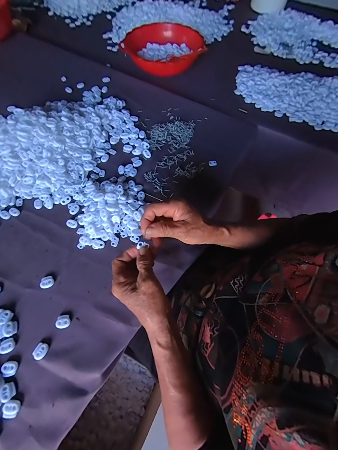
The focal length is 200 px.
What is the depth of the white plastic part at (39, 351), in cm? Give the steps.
Endpoints: (46, 343), (35, 359)
Actual span ≈ 3.1 cm
Apparent span = √((46 - 35)² + (359 - 343)²) = 19 px
Distance = focal length · actual span / apparent span = 200 · 3.1 / 19 = 32.6 cm
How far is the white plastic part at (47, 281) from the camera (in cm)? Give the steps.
Endpoints: (40, 282), (54, 282)
Actual span ≈ 2.6 cm
Apparent span = 54 - 40 = 14 px
Distance = focal length · actual span / apparent span = 200 · 2.6 / 14 = 37.1 cm
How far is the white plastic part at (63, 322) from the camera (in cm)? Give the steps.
Endpoints: (55, 322), (70, 322)
Actual span ≈ 2.6 cm
Apparent span = 70 - 55 = 15 px
Distance = focal length · actual span / apparent span = 200 · 2.6 / 15 = 34.7 cm
